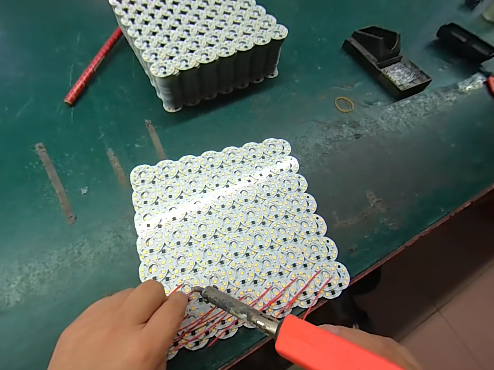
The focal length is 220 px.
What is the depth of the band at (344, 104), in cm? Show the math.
Endpoints: (334, 104), (354, 104)
Physical span ≈ 3.5 cm
Apparent span = 354 - 334 = 20 px
Depth = focal length · physical span / apparent span = 220 · 3.5 / 20 = 38.5 cm
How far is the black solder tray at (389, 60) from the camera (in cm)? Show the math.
Endpoints: (358, 29), (421, 91)
Physical span ≈ 16.3 cm
Apparent span = √((421 - 358)² + (91 - 29)²) = 88 px
Depth = focal length · physical span / apparent span = 220 · 16.3 / 88 = 40.8 cm
